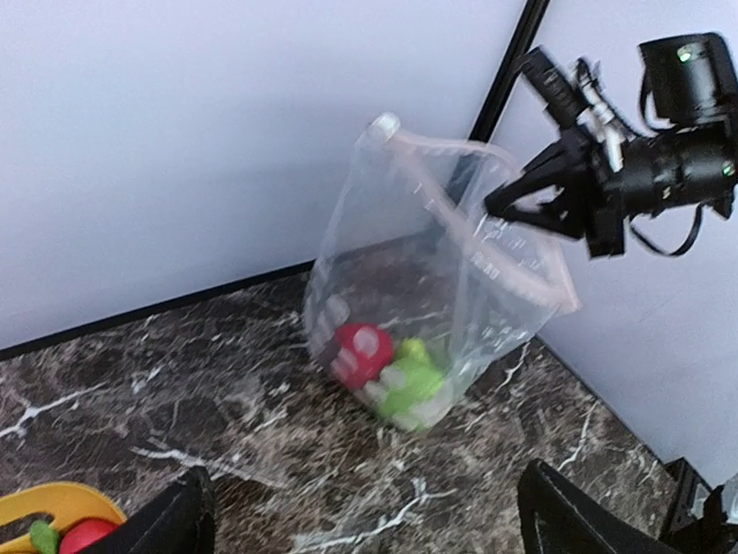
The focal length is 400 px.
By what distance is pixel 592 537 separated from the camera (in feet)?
0.181

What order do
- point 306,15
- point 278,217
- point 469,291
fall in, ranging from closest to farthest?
point 469,291 < point 306,15 < point 278,217

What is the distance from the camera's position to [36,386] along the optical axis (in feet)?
1.114

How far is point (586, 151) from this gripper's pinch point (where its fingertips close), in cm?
26.3

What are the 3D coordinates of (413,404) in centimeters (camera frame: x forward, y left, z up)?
(38.4, -5.5, -12.7)

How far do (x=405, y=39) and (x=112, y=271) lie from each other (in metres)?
0.497

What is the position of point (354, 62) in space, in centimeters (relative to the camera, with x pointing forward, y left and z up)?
(46.5, 0.5, 28.1)

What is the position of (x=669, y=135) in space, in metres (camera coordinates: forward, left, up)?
(0.217, -0.230, 0.105)

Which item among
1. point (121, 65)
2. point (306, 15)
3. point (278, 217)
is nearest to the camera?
point (121, 65)

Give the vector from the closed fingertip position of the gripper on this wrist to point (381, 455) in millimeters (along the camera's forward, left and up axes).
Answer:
(332, -23, -149)

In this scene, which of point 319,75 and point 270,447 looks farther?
point 319,75

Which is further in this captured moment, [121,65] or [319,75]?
[319,75]

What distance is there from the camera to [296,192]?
555 millimetres

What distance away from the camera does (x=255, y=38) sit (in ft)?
1.191

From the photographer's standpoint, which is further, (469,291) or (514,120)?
(514,120)

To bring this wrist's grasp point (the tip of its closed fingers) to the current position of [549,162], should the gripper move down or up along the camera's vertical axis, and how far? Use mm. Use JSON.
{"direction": "up", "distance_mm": 140}

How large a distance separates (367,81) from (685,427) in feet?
2.652

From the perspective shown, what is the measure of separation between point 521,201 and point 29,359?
559 mm

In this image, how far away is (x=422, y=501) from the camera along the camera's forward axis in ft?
1.283

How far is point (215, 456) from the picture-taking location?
367 mm

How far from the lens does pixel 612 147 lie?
220mm

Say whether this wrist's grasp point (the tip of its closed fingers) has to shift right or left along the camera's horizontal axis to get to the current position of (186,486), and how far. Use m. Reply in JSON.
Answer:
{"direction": "left", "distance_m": 0.043}

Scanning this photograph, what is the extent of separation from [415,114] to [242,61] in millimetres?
317

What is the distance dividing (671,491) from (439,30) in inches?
33.34

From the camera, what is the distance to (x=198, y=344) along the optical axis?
465 mm

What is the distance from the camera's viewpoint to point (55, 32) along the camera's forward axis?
0.747 ft

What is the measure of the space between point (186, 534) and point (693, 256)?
72.0 cm
